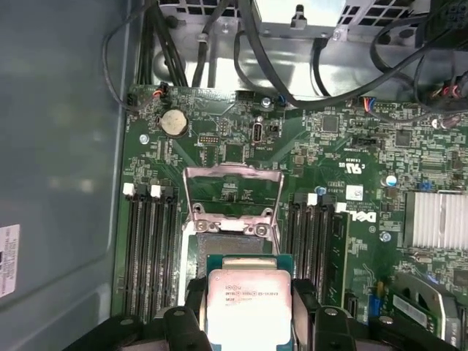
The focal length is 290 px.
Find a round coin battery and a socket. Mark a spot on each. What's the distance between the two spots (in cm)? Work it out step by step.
Round coin battery: at (172, 123), depth ≈ 22.5 cm
Socket: at (229, 220), depth ≈ 21.9 cm
Offset in the image plane ≈ 8.7 cm
Depth offset = 22.5 - 21.9 = 0.6 cm
Total distance = √(offset in the image plane² + depth offset²) = √(8.7² + 0.6²) = 8.7 cm
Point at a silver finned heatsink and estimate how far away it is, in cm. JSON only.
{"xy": [438, 220], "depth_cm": 21.7}
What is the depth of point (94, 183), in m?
0.194
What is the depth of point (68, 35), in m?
0.148
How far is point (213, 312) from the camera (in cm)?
14.1
